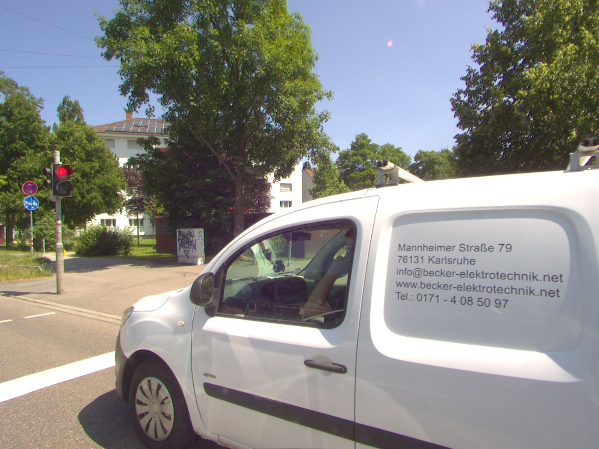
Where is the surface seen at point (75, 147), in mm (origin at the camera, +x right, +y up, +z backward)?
(-17518, 5782, -28434)

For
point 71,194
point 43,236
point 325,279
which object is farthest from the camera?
point 43,236

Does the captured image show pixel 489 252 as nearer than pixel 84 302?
Yes

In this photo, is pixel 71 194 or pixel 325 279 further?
pixel 71 194

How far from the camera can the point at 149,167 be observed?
16.8 meters

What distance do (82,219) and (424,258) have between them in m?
33.7

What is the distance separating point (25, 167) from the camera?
30.7m

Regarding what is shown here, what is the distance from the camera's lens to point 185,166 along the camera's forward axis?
15.7 meters

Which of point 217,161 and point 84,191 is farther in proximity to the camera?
point 84,191

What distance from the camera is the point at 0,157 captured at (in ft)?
105

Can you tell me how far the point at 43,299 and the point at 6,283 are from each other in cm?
307

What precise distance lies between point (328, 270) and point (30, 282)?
1043 cm

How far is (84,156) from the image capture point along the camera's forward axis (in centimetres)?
2850

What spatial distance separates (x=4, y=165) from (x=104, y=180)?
11.5 metres

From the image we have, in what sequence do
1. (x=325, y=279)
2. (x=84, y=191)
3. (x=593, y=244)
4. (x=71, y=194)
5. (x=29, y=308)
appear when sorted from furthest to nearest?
(x=84, y=191) > (x=71, y=194) > (x=29, y=308) > (x=325, y=279) > (x=593, y=244)

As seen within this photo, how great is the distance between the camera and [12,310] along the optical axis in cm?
704

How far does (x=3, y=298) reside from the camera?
8.34 metres

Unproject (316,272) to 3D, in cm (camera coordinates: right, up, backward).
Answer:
(17, -45, -359)

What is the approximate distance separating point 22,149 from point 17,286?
30.3 m

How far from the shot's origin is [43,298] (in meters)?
8.26

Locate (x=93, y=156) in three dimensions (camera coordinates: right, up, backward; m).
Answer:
(-16.59, 5.29, -29.27)

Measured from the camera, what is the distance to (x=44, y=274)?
11.3 metres

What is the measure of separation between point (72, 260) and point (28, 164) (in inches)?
803
